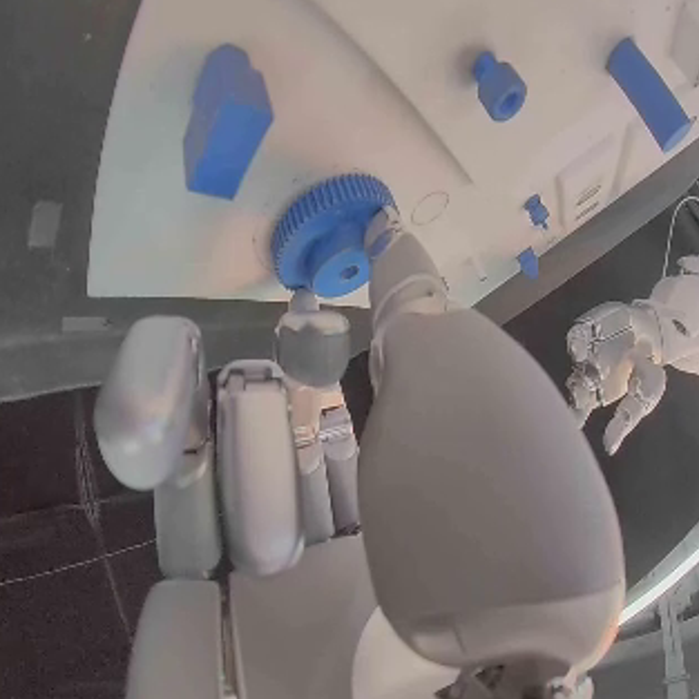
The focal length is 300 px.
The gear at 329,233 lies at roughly 117 millimetres from the camera.
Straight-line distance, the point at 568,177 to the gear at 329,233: 170 millimetres.
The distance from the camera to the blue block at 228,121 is 51 millimetres.
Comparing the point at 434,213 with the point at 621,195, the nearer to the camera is the point at 434,213.
